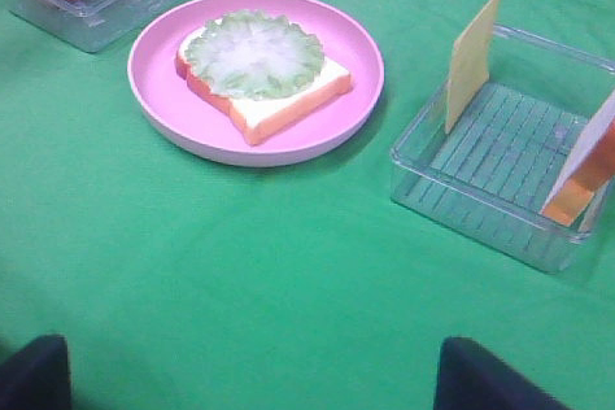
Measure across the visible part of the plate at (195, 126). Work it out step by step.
Real size ≈ 20.0 cm
Opposite edges: (129, 78), (383, 78)
Size in pixels = 383 − 129 = 254 px
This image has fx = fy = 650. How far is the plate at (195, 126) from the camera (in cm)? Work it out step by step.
Depth = focal length × real size ÷ size in pixels = 650 × 20.0 ÷ 254 = 51.2 cm
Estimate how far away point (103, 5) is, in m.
0.594
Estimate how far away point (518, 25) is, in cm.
61.0
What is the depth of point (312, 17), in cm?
57.4
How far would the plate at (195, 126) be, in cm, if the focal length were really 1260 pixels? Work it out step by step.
Depth = focal length × real size ÷ size in pixels = 1260 × 20.0 ÷ 254 = 99.2 cm
